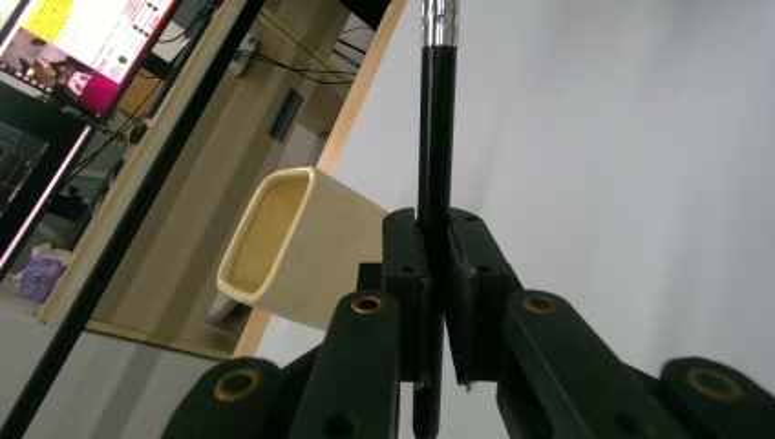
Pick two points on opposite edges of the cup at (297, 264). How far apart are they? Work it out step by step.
True span ≈ 7.7 cm
Edge pixels: (273, 313), (339, 182)
Span in pixels = √((339 − 273)² + (313 − 182)²) = 147 px
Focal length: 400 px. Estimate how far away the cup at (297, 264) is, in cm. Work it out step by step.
Distance from the camera = focal length × true span / span in pixels = 400 × 7.7 / 147 = 21.0 cm
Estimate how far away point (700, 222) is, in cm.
17.1
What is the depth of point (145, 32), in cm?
148.3
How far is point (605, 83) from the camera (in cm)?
23.8
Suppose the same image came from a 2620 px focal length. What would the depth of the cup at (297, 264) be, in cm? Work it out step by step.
Distance from the camera = focal length × true span / span in pixels = 2620 × 7.7 / 147 = 137.2 cm
